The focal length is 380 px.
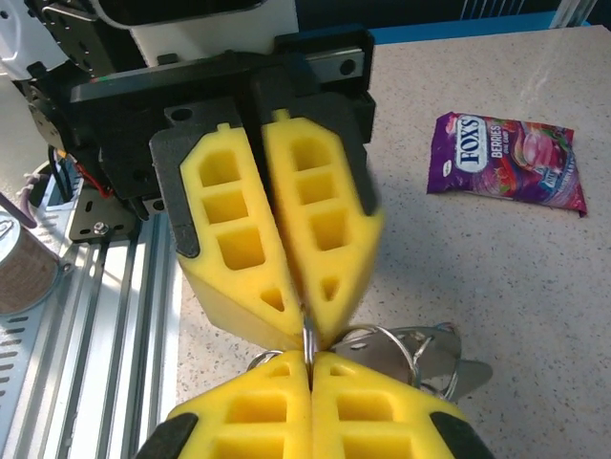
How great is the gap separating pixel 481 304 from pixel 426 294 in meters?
0.05

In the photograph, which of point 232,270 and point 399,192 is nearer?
point 232,270

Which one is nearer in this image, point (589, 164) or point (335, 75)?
point (335, 75)

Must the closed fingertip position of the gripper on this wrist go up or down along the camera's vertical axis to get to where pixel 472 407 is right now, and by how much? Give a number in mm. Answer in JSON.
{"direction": "down", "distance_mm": 103}

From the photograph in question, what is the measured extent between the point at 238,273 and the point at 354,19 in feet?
2.27

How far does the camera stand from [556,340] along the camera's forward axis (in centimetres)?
32.3

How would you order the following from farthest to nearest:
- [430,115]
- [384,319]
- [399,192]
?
[430,115], [399,192], [384,319]

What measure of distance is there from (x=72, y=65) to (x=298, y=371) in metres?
0.36

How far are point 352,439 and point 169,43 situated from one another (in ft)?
0.42

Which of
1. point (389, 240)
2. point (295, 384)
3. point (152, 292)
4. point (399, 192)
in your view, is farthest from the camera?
point (399, 192)

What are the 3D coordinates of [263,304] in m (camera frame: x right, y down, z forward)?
(-0.010, 0.017, 0.089)

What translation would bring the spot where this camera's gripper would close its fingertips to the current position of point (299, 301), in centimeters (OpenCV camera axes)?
(-0.3, -1.7, 0.1)

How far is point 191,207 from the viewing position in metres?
0.10

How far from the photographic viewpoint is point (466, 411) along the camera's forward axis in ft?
0.96

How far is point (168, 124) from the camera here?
0.379 ft

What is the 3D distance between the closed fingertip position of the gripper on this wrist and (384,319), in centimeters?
25.7

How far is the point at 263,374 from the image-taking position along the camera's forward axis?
7.8 cm

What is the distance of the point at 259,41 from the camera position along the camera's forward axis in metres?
0.14

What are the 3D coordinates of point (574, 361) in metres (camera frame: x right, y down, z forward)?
(0.226, 0.108, 0.312)

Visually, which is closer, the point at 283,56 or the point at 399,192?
the point at 283,56

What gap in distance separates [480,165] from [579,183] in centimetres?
10.6

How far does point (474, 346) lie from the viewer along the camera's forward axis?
322 mm

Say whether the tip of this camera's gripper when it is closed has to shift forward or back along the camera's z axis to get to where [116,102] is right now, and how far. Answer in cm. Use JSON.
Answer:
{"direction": "forward", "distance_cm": 1.9}

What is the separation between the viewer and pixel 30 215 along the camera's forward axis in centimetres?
40.5

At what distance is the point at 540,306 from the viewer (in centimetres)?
34.2

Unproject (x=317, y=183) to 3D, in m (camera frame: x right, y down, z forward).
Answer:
(0.003, -0.014, 0.104)

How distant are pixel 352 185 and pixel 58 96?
1.068 ft
